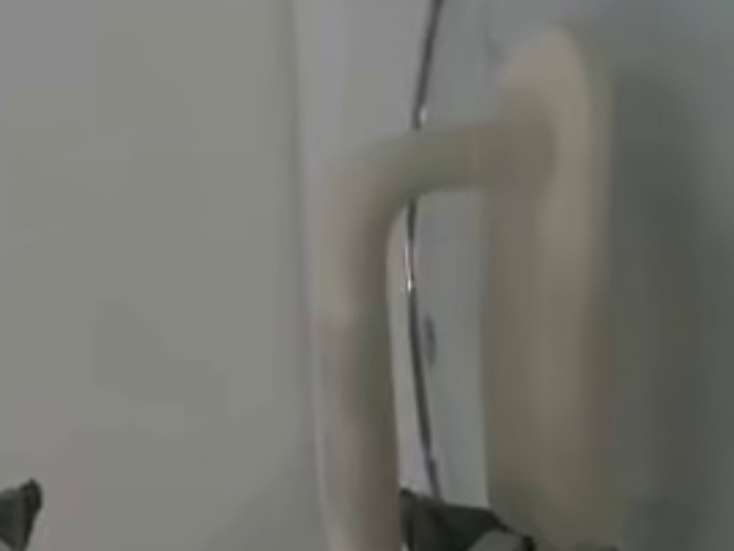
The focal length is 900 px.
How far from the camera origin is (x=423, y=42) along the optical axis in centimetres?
30.7

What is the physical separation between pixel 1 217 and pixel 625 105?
1.319 feet

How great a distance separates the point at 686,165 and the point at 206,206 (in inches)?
14.88

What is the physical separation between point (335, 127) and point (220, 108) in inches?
4.55

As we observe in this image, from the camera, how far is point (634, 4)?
0.647ft

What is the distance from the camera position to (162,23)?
0.507 metres

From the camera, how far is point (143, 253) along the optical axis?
52.8 centimetres

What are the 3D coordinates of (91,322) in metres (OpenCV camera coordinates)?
(-0.167, 0.028, 0.528)

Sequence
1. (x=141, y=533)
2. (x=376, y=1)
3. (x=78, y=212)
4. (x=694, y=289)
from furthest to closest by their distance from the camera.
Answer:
(x=141, y=533) > (x=78, y=212) > (x=376, y=1) > (x=694, y=289)

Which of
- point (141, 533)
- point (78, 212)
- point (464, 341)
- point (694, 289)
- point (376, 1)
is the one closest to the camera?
point (694, 289)

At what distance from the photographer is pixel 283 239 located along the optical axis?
545 mm

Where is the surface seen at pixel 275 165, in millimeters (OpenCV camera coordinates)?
(-56, -65, 536)

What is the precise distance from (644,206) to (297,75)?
1.081 feet

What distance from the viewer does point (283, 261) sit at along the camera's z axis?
21.58 inches

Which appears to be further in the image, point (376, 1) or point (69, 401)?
point (69, 401)

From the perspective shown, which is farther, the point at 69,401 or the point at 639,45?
the point at 69,401

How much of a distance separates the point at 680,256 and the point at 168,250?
38.3cm

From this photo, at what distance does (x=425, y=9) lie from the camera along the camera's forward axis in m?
0.306

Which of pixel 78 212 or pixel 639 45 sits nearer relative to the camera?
pixel 639 45

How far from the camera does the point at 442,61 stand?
0.966 ft

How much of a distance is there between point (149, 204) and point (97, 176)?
0.114ft

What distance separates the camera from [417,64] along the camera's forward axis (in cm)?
32.0

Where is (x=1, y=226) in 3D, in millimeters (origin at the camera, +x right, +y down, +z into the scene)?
(-216, -29, 505)
